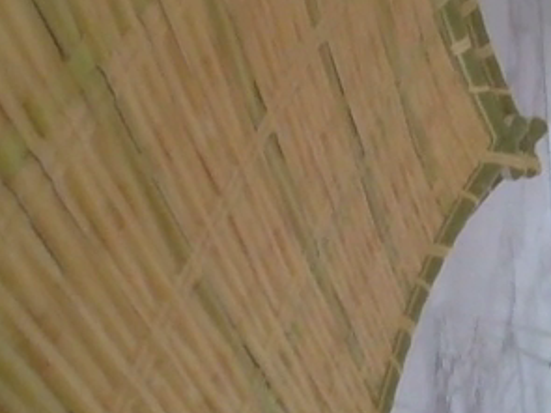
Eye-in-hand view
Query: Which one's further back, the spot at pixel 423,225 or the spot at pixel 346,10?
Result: The spot at pixel 423,225.
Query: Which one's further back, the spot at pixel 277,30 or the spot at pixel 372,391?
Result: The spot at pixel 372,391.
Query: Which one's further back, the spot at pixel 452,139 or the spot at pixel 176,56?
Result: The spot at pixel 452,139.
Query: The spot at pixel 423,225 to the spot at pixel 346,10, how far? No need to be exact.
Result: Roughly 77 millimeters.
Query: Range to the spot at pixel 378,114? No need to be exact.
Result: Roughly 213 millimeters.
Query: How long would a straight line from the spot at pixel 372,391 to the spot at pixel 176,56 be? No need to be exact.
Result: Roughly 120 millimeters.
